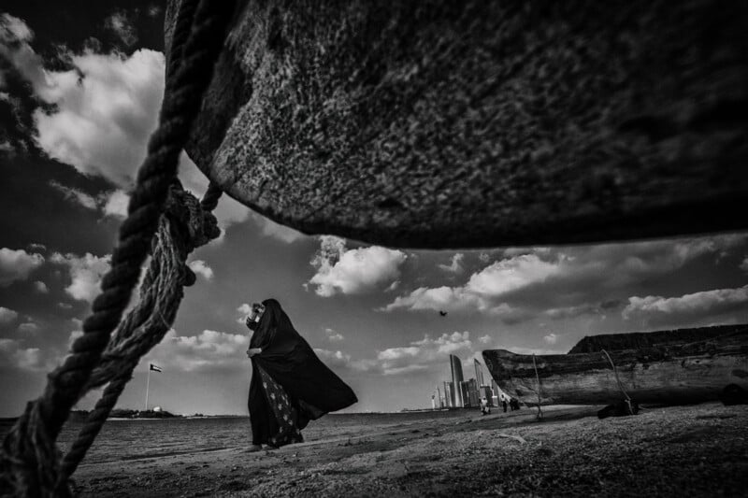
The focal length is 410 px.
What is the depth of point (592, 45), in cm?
94.3
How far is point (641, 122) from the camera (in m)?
0.935
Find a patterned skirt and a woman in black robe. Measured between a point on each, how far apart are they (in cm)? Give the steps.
Patterned skirt: pixel (280, 412), depth ≈ 436.7 cm
Woman in black robe: pixel (288, 381), depth ≈ 446.3 cm
Difference across the image ≈ 30.6 cm
Depth difference = 446.3 − 436.7 = 9.6 cm
Total distance = √(difference across the image² + depth difference²) = √(30.6² + 9.6²) = 32.1 cm
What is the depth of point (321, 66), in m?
1.186
